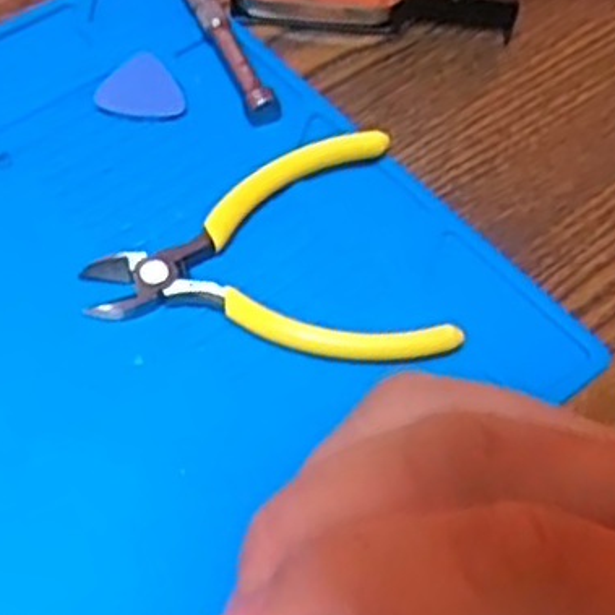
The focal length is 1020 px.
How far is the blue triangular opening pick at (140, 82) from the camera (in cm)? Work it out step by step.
Opposite edges: (94, 97), (185, 97)
Actual span ~ 3.1 cm
Apparent span = 185 - 94 = 91 px
Depth = focal length * actual span / apparent span = 1020 * 3.1 / 91 = 34.7 cm
